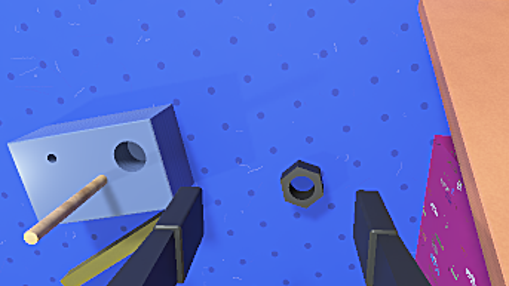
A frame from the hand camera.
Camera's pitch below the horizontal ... 70 deg
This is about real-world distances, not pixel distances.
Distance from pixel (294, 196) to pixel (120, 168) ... 8 cm
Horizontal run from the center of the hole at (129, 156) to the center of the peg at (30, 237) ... 2 cm
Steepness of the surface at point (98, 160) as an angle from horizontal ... 0 deg
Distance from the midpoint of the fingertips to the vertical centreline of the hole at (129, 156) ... 7 cm
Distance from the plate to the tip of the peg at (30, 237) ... 5 cm
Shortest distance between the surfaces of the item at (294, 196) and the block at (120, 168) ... 5 cm
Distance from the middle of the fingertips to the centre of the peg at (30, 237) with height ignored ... 8 cm
